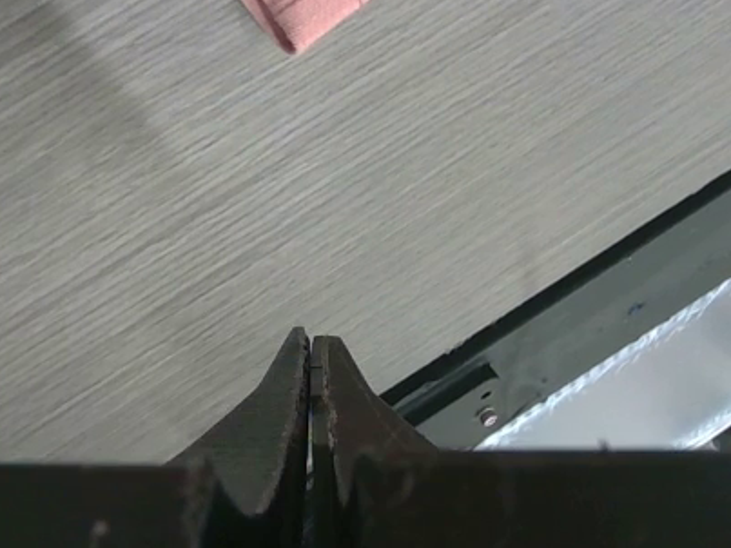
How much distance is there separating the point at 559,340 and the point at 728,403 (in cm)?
45.5

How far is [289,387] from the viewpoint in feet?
0.354

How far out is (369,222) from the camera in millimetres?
230

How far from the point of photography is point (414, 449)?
0.286ft

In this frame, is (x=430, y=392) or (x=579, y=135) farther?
(x=430, y=392)

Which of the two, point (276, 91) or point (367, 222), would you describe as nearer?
point (276, 91)

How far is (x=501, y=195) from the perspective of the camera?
0.258 m

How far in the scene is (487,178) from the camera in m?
0.246

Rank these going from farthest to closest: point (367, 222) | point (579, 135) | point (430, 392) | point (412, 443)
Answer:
point (430, 392) → point (579, 135) → point (367, 222) → point (412, 443)

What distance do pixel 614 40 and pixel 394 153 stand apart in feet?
0.267

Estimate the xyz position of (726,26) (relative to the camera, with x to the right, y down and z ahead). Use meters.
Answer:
(0.128, -0.088, 0.254)

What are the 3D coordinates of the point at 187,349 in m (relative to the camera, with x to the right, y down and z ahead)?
(-0.058, 0.024, 0.230)

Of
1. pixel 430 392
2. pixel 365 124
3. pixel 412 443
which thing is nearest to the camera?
pixel 412 443

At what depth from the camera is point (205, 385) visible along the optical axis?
0.819ft

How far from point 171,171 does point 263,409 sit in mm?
94

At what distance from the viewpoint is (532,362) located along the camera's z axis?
0.384 meters

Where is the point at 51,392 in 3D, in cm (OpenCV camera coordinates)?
(-9.5, 3.6, 21.1)

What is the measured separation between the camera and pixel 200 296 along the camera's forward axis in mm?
214

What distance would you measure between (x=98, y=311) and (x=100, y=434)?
0.207ft

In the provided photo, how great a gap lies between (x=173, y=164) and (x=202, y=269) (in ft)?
0.137

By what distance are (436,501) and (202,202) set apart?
163mm

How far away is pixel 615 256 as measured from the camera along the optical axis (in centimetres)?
35.2
